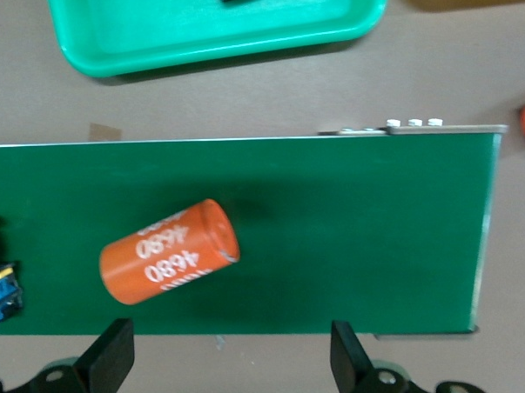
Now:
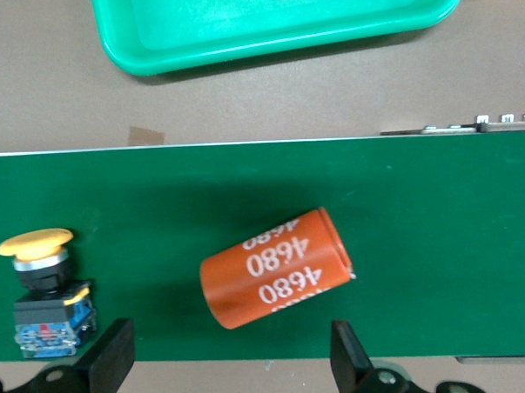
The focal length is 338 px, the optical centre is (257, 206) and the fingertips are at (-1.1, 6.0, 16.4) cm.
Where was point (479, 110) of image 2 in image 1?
[404, 114]
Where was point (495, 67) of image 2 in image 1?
[420, 75]
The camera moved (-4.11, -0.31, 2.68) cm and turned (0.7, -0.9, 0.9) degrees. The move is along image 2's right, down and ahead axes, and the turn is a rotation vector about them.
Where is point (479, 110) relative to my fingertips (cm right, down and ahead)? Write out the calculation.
Match in image 1: (404, 114)
Lens distortion: small
Corrected for the turn = (404, 114) rotated by (-0.7, 0.9, -0.9) degrees = (408, 115)
Parallax in x = 408 - 479 = -71 px
Pixels from centre = 408 - 257 = 151 px
Depth = (focal length * move right - pixels from centre * move ahead) / parallax = (338 * (-4.11) - 151 * 2.68) / (-71) = (-1389.18 - 404.68) / (-71) = -1793.86 / (-71) = 25.3 cm
Right of the camera ≈ 16.8 cm
Down from the camera ≈ -7.3 cm
Offset = (right, down, depth) - fingertips = (16.8, -7.3, 25.3) - (-1.1, 6.0, 16.4) = (17.9, -13.3, 8.9) cm
Would the fingertips close on that exact spot? no
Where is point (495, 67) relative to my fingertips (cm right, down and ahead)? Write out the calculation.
Match in image 1: (420, 75)
Lens distortion: small
Corrected for the turn = (420, 75) rotated by (-0.7, 0.9, -0.9) degrees = (424, 76)
Parallax in x = 424 - 495 = -71 px
Pixels from centre = 424 - 257 = 167 px
Depth = (focal length * move right - pixels from centre * move ahead) / parallax = (338 * (-4.11) - 167 * 2.68) / (-71) = (-1389.18 - 447.56) / (-71) = -1836.74 / (-71) = 25.9 cm
Right of the camera ≈ 18.5 cm
Down from the camera ≈ -10.8 cm
Offset = (right, down, depth) - fingertips = (18.5, -10.8, 25.9) - (-1.1, 6.0, 16.4) = (19.6, -16.8, 9.5) cm
Would the fingertips close on that exact spot? no
